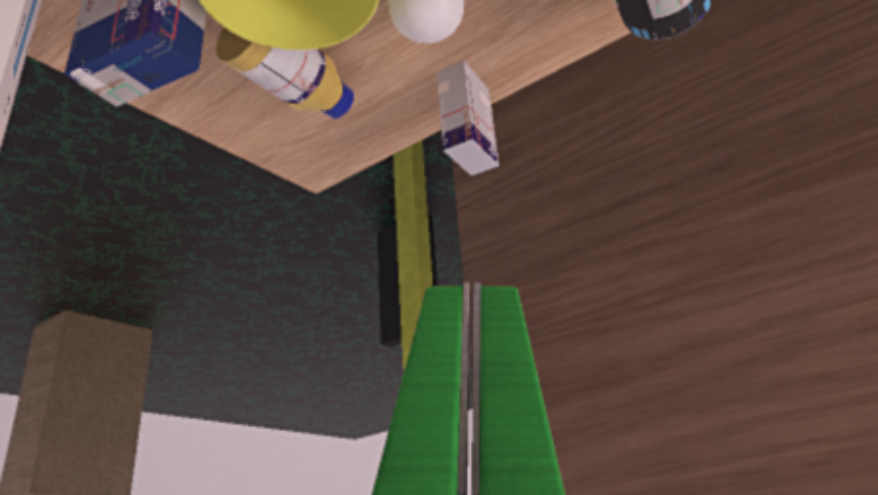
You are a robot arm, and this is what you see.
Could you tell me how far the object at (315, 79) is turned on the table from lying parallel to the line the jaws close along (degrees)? 58°
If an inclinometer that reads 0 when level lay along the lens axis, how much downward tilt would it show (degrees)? 26°
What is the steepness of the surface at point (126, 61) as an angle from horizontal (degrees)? 0°
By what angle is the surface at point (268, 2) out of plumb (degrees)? 14°
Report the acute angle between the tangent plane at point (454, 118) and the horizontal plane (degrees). 90°
